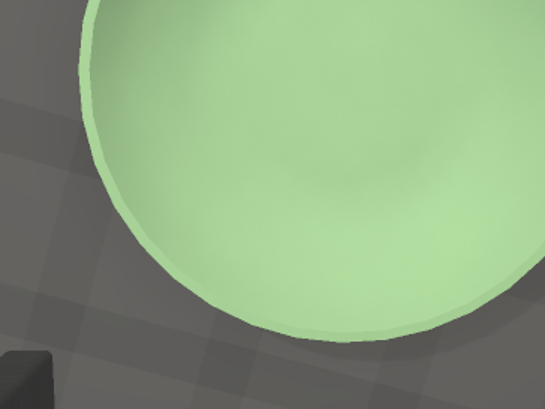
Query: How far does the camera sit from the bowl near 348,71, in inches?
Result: 9.5 in.
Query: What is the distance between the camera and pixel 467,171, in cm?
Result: 24.3 cm.
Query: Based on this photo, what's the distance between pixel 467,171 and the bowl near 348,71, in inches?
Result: 2.0 in.
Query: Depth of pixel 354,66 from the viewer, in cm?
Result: 24.1 cm.
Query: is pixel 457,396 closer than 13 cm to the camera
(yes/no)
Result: No.
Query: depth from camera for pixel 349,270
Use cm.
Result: 24.2 cm.
